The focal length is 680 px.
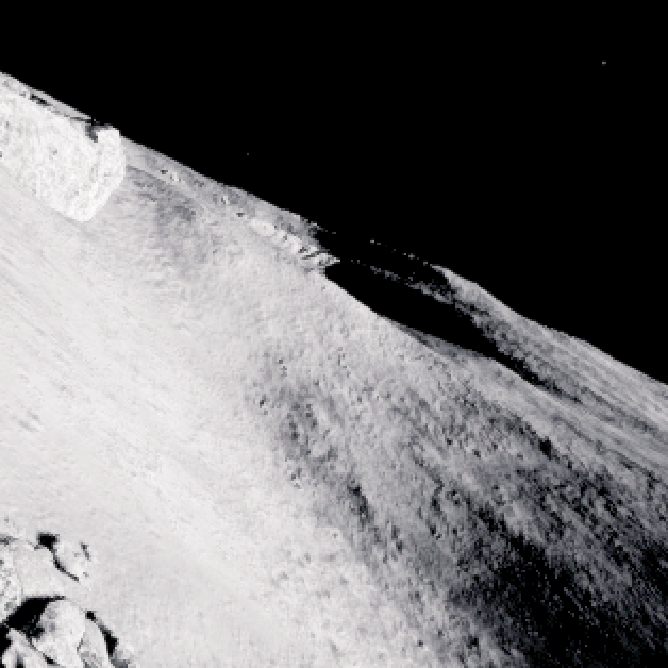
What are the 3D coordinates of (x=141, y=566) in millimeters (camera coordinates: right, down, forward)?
(-4827, 5632, 17181)

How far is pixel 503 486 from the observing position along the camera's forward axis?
6654 cm

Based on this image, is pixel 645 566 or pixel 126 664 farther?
pixel 645 566

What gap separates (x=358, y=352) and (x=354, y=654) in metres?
50.6

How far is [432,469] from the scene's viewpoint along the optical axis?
204ft

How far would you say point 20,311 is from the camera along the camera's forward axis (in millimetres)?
22563

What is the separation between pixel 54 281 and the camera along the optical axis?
104 ft

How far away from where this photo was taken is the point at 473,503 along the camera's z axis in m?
60.2

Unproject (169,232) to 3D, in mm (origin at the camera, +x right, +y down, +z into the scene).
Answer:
(-16750, -10339, 66402)

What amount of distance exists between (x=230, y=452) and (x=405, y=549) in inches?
586

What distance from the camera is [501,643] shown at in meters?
43.7

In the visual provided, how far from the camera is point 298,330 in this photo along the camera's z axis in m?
71.4

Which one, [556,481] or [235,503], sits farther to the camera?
[556,481]

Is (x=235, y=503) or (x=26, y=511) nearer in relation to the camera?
(x=26, y=511)

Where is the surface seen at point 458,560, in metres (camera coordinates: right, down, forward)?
(8.11, 15.11, 51.07)

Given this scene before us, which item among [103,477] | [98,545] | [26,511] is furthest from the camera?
[103,477]

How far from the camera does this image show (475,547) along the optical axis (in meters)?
53.8

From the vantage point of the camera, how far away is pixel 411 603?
42756 mm

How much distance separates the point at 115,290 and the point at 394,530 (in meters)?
25.5

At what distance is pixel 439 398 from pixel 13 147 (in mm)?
54749

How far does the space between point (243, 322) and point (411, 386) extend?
24.5 m

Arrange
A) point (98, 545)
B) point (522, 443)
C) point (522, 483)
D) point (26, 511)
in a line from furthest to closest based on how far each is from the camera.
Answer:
point (522, 443) → point (522, 483) → point (98, 545) → point (26, 511)

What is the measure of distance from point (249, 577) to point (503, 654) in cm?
2275
